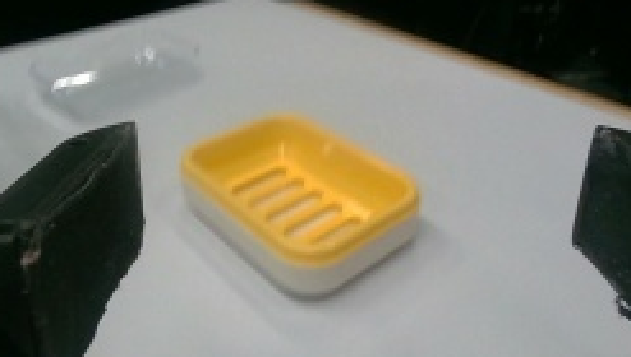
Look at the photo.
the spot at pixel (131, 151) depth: 0.082 m
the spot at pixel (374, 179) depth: 0.331 m
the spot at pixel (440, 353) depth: 0.265 m
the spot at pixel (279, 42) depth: 0.599 m
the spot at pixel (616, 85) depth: 1.768 m
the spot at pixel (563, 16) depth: 1.808 m
